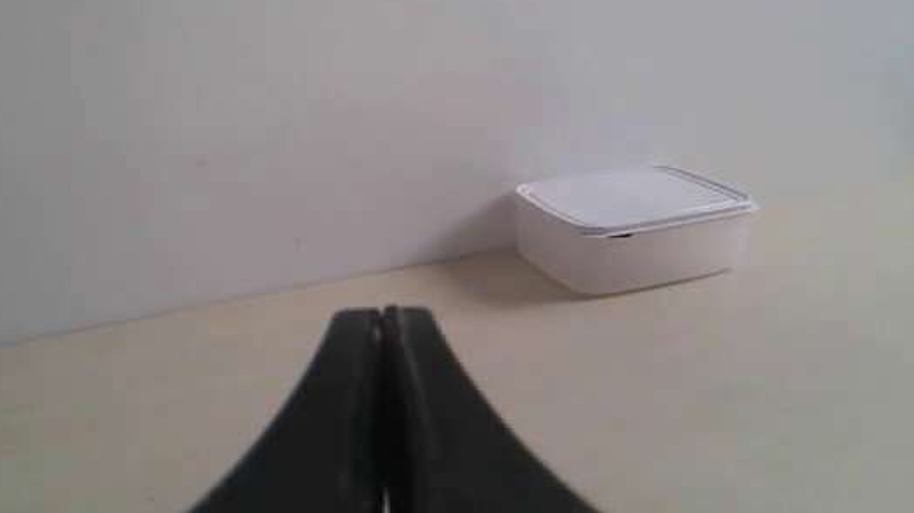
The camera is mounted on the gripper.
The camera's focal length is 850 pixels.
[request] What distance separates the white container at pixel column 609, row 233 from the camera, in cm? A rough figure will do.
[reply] 68 cm
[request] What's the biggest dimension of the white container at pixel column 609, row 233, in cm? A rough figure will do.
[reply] 19 cm
